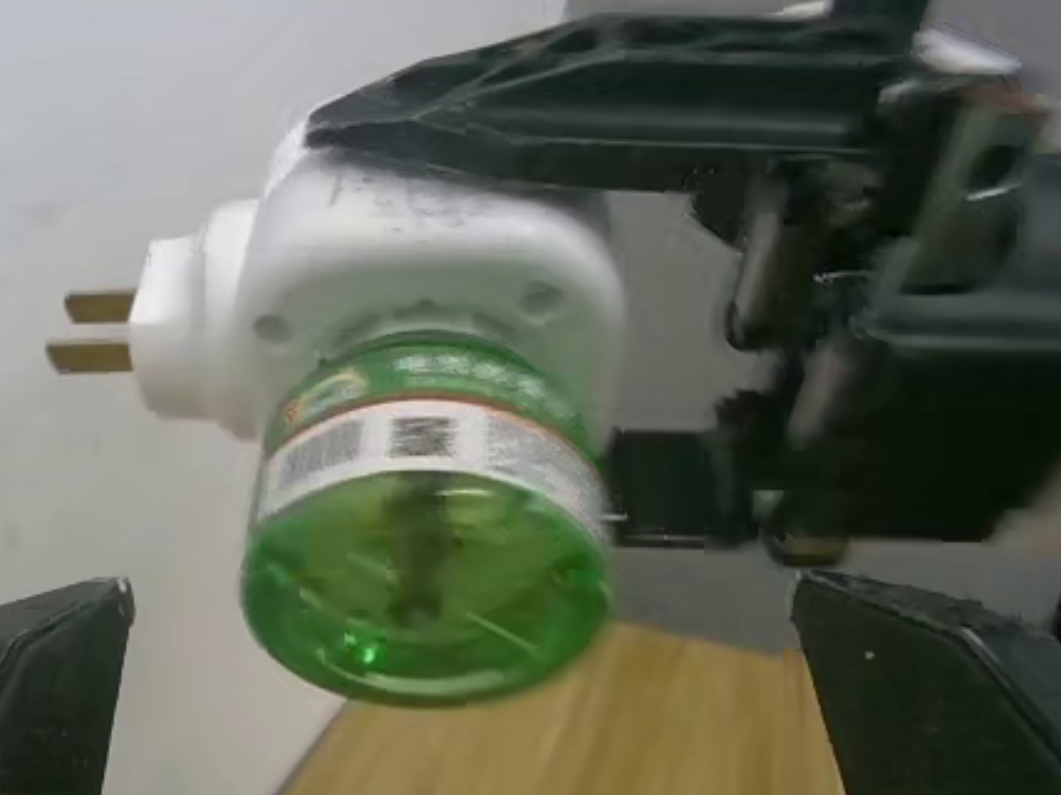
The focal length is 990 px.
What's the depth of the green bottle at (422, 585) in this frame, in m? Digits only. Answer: 0.103
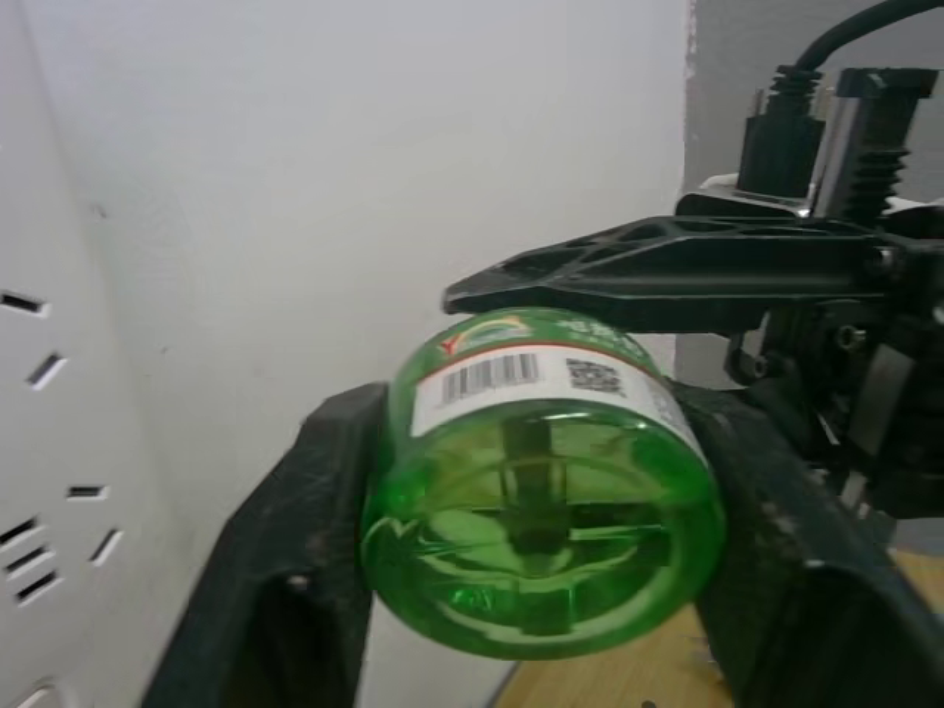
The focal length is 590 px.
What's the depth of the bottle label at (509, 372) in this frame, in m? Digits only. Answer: 0.070
